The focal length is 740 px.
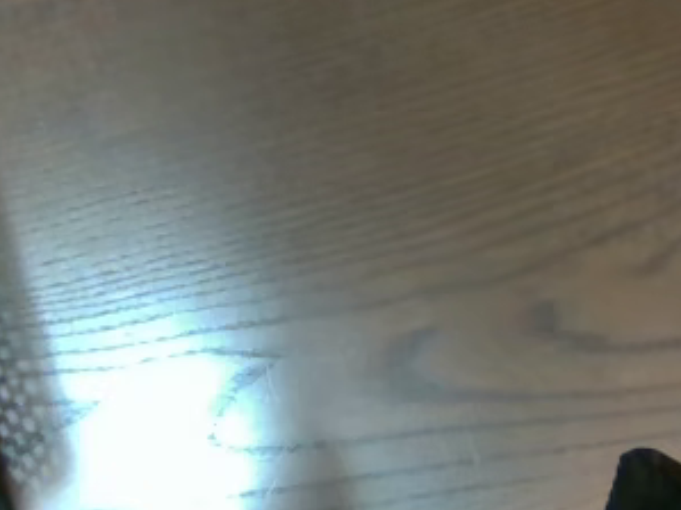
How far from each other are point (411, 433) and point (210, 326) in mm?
114

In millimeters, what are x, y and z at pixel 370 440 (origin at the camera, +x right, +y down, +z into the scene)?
(13, 91, 372)

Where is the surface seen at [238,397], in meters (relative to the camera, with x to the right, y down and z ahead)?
(-0.050, 0.068, 0.354)

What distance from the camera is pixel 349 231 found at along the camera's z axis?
33.8cm

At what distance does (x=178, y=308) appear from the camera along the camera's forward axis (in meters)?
0.337

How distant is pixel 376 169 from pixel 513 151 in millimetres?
61

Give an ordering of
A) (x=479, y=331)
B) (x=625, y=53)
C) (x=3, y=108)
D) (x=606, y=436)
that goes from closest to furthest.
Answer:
(x=3, y=108)
(x=625, y=53)
(x=479, y=331)
(x=606, y=436)

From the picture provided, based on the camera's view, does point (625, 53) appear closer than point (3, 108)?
No

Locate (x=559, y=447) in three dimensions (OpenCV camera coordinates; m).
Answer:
(0.108, 0.096, 0.388)

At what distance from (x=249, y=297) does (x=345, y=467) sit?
0.103 meters

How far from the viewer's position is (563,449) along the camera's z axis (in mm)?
388

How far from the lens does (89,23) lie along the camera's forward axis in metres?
0.294

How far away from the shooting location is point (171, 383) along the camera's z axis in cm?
34.7

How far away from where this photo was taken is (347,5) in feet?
1.010

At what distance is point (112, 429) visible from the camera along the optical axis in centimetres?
35.0

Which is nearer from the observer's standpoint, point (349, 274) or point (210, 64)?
point (210, 64)

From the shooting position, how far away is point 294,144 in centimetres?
32.2

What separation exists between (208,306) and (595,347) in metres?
0.187

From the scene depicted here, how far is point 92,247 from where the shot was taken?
32.2 centimetres

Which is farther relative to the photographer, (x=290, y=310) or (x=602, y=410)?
(x=602, y=410)

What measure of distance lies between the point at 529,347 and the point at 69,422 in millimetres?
224

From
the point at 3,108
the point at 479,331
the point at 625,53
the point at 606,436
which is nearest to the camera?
the point at 3,108

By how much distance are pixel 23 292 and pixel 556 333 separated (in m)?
0.251
